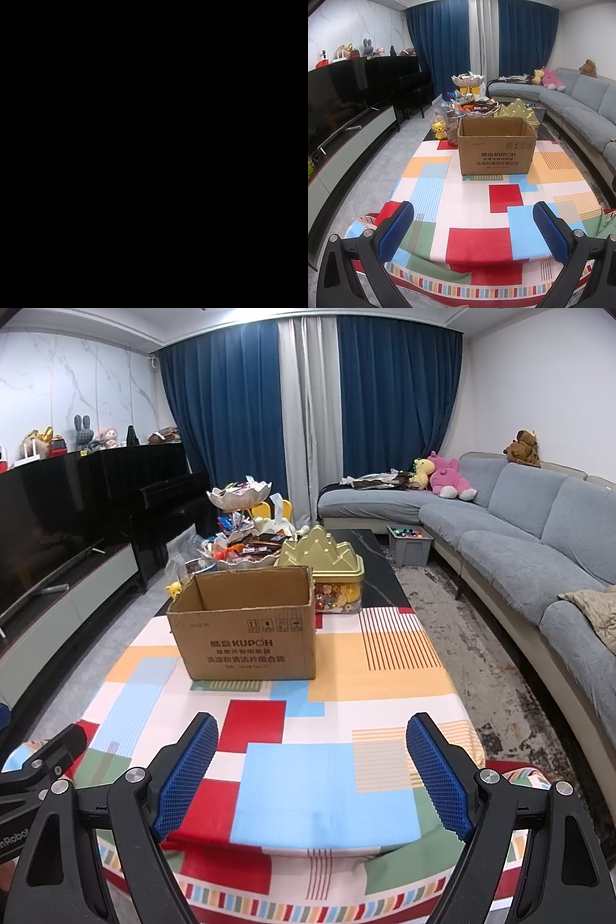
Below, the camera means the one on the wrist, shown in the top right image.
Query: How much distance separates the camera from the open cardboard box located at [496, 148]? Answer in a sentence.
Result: The z-distance from the camera to the open cardboard box located at [496, 148] is 0.413 m.
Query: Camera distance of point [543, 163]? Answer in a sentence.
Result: From the viewpoint of this photo, point [543, 163] is 0.505 m away.
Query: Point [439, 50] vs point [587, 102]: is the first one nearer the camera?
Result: nope
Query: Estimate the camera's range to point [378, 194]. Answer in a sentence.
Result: Point [378, 194] appears at a camera distance of 0.984 m.
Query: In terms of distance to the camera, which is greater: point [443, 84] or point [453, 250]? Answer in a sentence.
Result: Seen from the camera, of point [443, 84] and point [453, 250] the further one is point [443, 84].
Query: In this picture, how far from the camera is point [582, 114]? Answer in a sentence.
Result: Point [582, 114] appears at a camera distance of 0.943 m.
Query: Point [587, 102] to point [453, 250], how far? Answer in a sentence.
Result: A straight line from point [587, 102] to point [453, 250] would be 2.178 m long.
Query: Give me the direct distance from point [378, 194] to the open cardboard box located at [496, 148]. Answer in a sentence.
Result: Taking depth into account, point [378, 194] and the open cardboard box located at [496, 148] are 1.008 m apart.
